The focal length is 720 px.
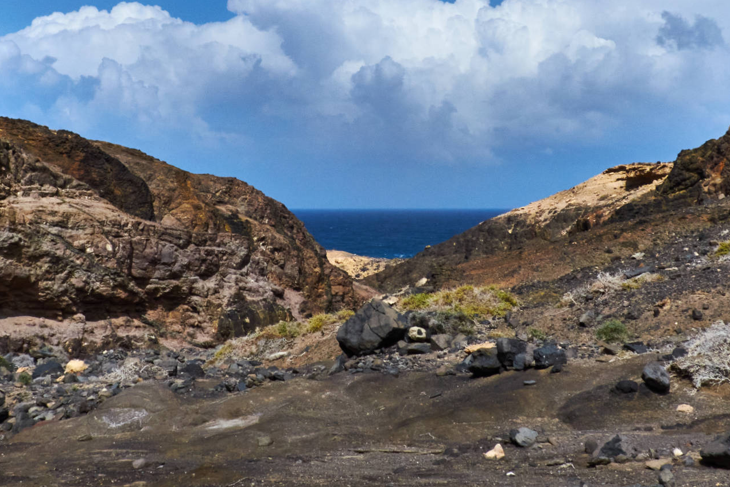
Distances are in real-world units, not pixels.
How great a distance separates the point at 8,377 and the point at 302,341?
5.88 m

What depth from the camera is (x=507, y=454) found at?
7417 millimetres

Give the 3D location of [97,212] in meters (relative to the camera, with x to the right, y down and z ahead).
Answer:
(-6.66, -0.77, 17.57)

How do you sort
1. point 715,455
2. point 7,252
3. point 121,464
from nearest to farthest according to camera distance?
1. point 715,455
2. point 121,464
3. point 7,252

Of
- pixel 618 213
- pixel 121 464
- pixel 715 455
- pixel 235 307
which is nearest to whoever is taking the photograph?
pixel 715 455

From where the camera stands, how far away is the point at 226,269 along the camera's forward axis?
64.6ft

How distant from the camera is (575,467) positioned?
672 centimetres

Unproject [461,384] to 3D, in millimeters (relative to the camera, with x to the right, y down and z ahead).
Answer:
(1306, 1912, 10005)

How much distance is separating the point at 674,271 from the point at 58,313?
14294 millimetres

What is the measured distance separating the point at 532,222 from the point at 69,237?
33.2 metres

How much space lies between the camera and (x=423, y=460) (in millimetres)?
7449

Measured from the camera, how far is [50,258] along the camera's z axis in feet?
52.7

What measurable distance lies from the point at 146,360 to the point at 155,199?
9412 millimetres

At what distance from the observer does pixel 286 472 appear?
23.5 feet

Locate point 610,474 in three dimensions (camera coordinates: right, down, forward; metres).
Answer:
(2.11, 1.98, 6.40)

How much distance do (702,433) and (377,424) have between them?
3619 millimetres

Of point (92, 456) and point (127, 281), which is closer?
point (92, 456)

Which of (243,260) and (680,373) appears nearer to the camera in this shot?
(680,373)

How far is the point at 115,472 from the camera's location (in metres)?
7.47

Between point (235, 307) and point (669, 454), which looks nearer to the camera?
point (669, 454)

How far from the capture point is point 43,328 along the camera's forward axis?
627 inches

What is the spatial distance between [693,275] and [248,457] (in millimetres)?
11581

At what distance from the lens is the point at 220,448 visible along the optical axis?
8123mm
